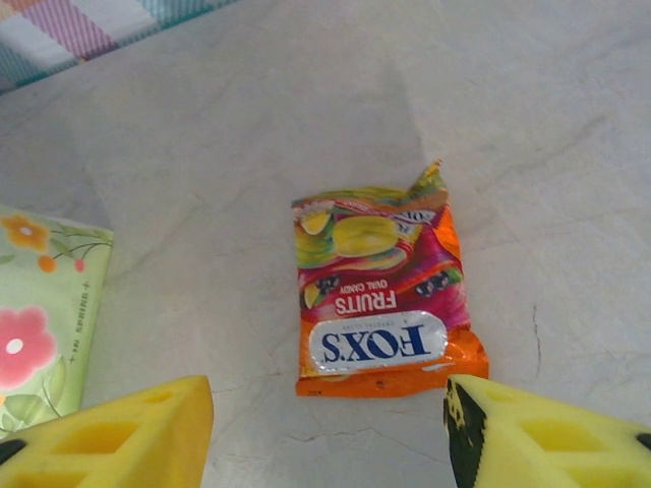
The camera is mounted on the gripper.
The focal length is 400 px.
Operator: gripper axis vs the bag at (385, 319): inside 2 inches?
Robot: No.
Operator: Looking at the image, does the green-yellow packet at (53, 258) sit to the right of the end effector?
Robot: No.
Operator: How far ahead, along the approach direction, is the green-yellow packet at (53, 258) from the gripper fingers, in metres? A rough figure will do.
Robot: Approximately 0.25 metres.
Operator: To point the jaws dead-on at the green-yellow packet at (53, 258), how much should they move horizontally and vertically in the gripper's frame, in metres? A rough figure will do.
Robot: 0.25 metres to the left, then 0.10 metres down.
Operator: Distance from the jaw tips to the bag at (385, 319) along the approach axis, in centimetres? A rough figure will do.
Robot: Approximately 14 centimetres.
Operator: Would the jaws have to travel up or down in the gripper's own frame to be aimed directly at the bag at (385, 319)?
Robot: Down.
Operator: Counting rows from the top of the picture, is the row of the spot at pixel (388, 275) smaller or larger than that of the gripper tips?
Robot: Smaller.
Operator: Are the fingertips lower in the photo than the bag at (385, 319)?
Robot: Yes.
